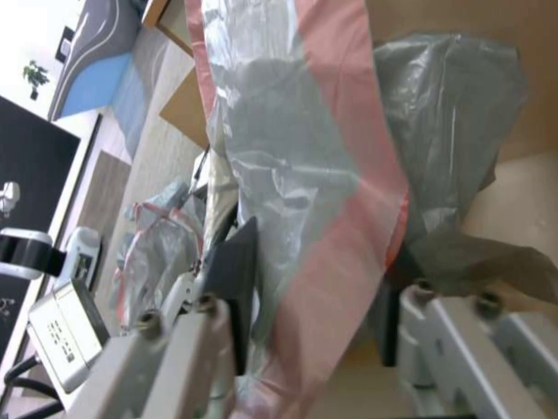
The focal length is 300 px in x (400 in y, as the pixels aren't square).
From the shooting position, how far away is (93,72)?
502.3 centimetres

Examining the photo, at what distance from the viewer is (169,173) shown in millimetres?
1608

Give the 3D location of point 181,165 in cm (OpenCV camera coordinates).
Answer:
(-49.1, -16.5, 149.0)

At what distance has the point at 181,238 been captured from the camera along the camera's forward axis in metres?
0.96

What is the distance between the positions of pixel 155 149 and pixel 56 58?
426.4 cm

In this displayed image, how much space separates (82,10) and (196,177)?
5.06 m

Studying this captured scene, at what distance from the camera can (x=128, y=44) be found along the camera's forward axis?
5.05 m

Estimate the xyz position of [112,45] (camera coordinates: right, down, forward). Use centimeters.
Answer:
(-281.3, -208.3, 497.5)

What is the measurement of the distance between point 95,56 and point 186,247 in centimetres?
528.8

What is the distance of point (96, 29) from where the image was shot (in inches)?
189.02

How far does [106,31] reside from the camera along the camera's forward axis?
15.966 feet

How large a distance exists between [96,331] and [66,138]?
20.275 ft

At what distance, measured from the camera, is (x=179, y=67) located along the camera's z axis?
78.97 inches

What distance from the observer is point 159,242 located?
984mm

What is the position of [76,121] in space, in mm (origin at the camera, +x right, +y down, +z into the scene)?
(-3581, -1168, 5196)

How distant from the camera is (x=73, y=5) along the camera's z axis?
15.134 ft
